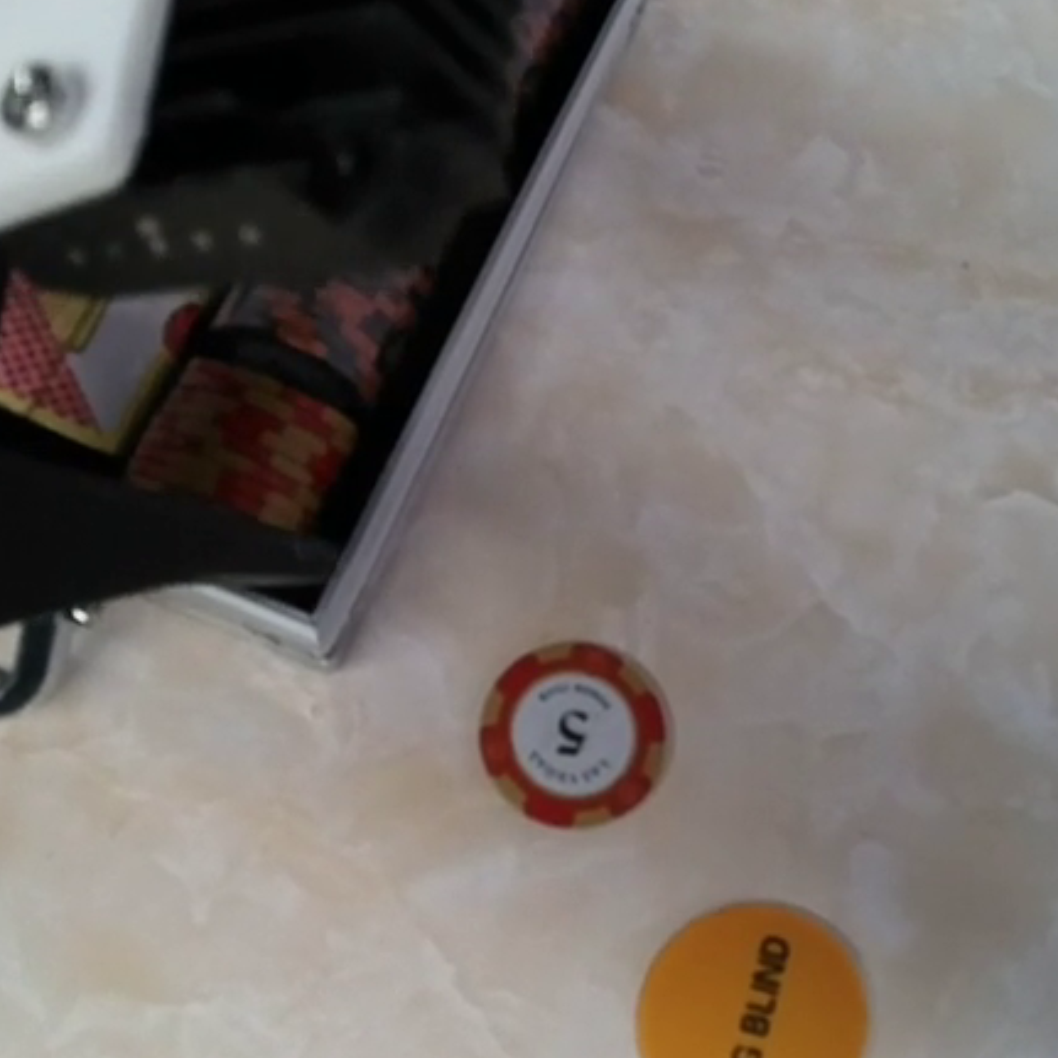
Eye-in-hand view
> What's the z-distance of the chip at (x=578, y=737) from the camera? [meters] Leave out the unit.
0.263
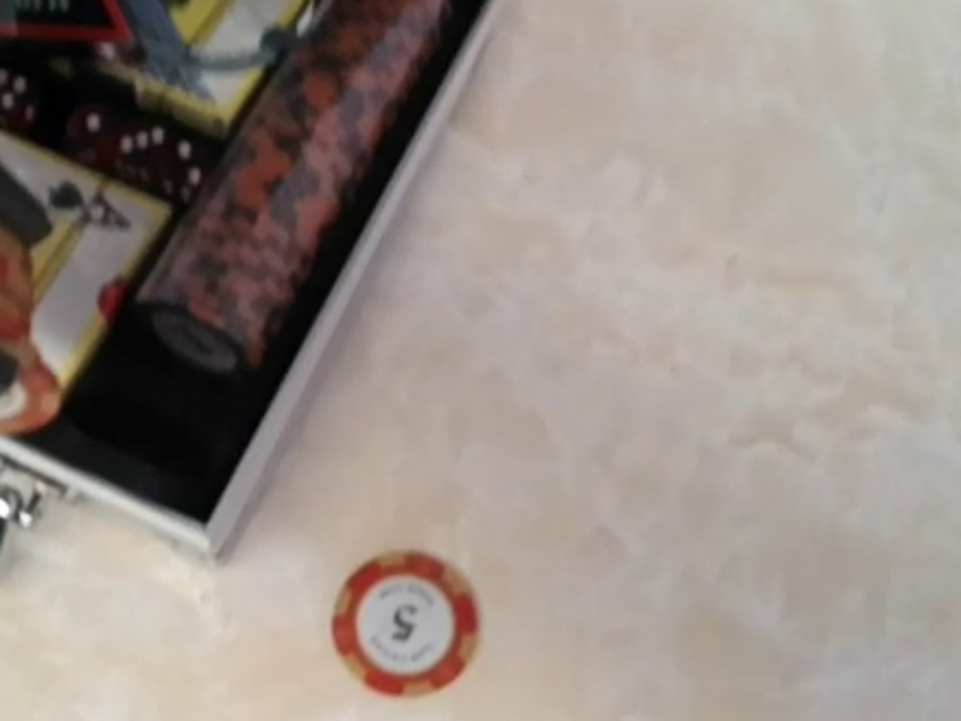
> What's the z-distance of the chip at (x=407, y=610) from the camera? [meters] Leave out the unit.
0.301
